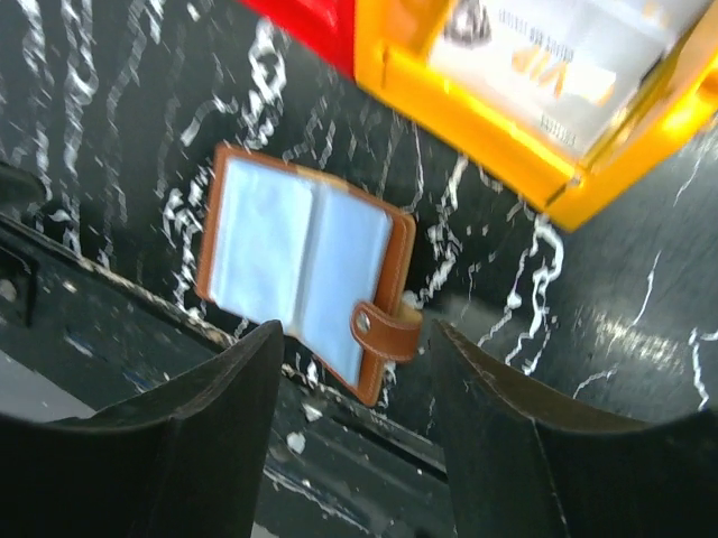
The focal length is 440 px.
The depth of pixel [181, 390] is 0.086 metres.
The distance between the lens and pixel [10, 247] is 0.391 metres.
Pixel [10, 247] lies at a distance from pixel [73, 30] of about 0.202 metres.
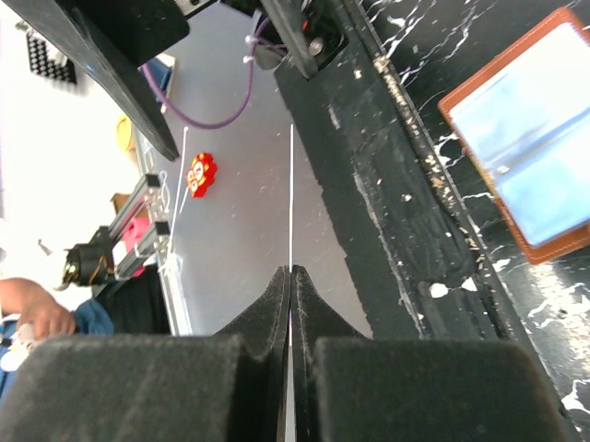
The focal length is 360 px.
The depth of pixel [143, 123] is 0.161 metres.
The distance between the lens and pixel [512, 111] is 0.273 metres.
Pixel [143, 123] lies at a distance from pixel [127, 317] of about 0.896 metres.
